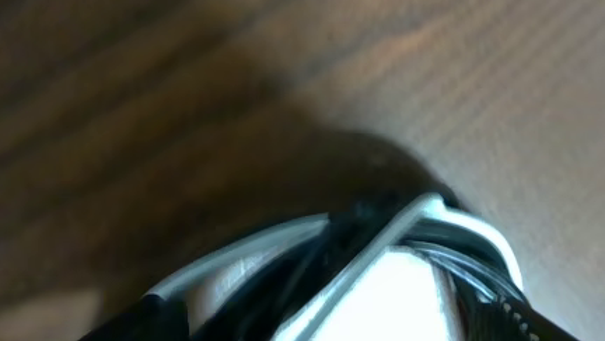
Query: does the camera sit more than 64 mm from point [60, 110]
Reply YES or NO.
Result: YES.
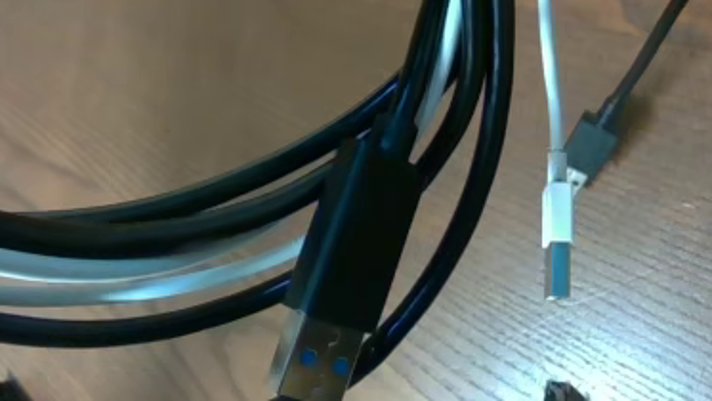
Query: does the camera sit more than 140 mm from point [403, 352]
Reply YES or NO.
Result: YES.
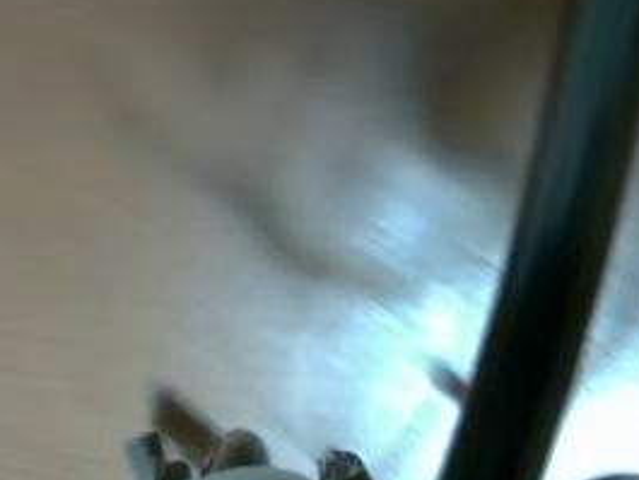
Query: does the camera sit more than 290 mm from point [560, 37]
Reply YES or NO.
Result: NO.
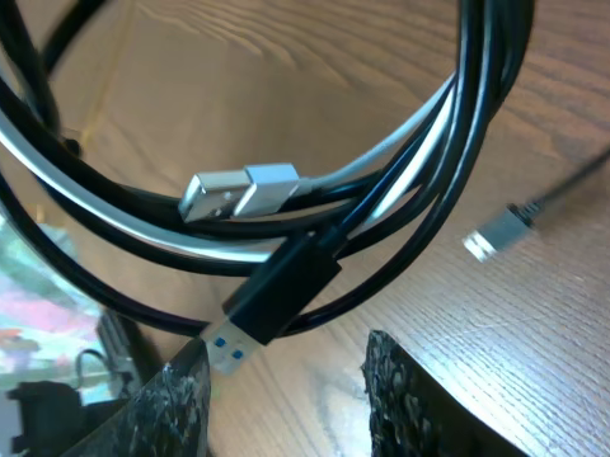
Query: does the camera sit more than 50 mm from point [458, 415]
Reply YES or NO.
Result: YES.
